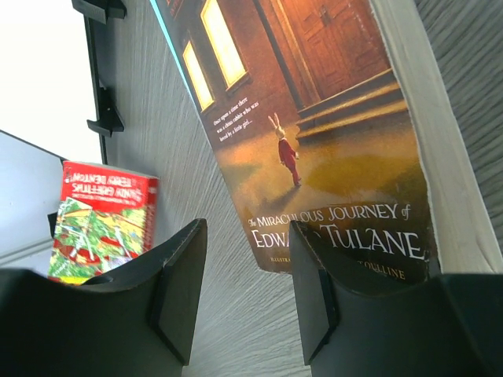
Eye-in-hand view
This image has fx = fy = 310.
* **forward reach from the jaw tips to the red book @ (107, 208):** 126mm
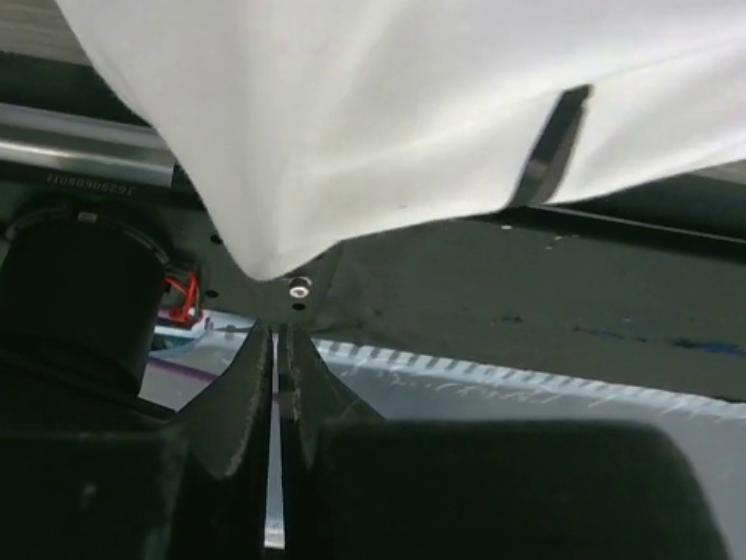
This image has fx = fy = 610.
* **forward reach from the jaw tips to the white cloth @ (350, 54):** 30mm
